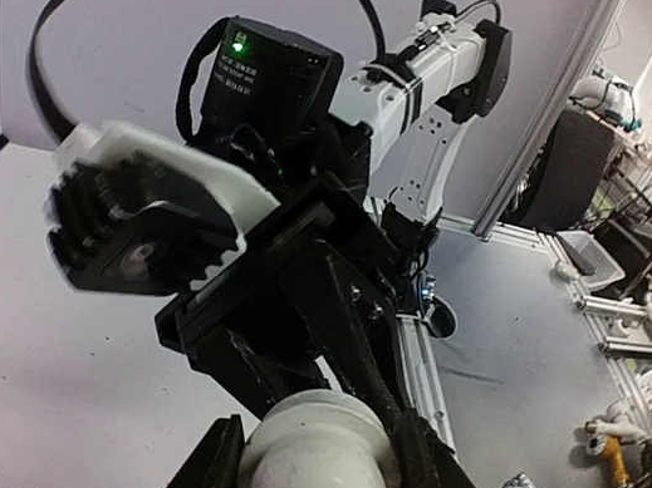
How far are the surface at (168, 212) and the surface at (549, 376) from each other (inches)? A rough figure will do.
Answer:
29 inches
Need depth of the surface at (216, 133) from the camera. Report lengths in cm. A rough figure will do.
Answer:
21 centimetres
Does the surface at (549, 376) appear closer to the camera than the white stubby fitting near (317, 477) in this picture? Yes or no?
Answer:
no
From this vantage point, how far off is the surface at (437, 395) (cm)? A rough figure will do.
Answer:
55 centimetres
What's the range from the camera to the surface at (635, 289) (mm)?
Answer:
2298 millimetres
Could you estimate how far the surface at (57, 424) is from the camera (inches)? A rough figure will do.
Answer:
15 inches
